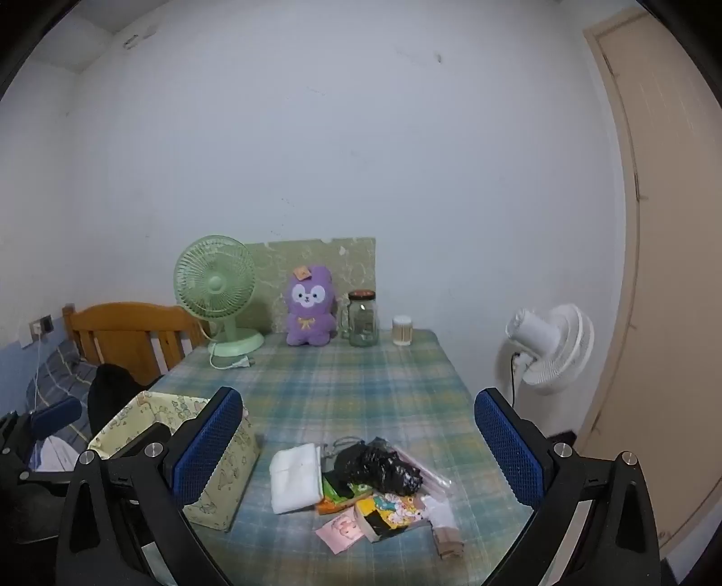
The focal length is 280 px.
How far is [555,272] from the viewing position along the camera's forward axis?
0.803m

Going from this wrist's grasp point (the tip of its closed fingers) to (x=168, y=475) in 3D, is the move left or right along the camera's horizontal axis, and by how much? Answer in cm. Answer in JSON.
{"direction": "left", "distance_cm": 5.4}

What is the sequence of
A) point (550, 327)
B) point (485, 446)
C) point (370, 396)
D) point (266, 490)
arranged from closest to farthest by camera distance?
point (266, 490)
point (485, 446)
point (370, 396)
point (550, 327)

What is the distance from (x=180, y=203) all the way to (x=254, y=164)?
287mm

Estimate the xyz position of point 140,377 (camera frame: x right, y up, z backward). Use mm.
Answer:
(-915, -281, -876)

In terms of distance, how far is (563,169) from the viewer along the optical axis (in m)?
0.695

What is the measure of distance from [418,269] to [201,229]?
693 mm

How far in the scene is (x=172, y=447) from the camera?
63 mm

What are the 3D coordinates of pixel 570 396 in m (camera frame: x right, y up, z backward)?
(0.978, -0.398, -0.967)

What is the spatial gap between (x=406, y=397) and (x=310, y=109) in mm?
814

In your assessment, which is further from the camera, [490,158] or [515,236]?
[515,236]

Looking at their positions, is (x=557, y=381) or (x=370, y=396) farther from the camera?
(x=557, y=381)

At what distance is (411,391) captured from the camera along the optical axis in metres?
0.530

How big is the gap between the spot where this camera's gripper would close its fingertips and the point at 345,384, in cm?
45.1

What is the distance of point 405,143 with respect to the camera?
69.7cm

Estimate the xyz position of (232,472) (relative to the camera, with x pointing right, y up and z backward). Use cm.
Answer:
(-15.1, -19.3, -26.6)

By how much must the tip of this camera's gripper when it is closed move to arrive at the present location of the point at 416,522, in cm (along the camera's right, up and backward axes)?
(6.2, -19.5, -10.5)

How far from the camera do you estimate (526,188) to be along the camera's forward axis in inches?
28.55

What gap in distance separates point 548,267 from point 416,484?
87.1 centimetres

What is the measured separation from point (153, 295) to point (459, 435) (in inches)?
40.44

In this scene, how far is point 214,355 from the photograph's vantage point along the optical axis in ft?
2.244

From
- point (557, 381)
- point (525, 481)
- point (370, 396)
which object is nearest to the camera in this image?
point (525, 481)

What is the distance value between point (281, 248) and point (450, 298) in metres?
0.532

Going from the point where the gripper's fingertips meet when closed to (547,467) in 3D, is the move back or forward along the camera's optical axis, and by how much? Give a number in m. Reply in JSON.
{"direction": "back", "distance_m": 0.074}

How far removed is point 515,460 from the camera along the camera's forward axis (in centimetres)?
6.9

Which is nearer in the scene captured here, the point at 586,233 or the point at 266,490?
the point at 266,490

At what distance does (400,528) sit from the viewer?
22.7cm
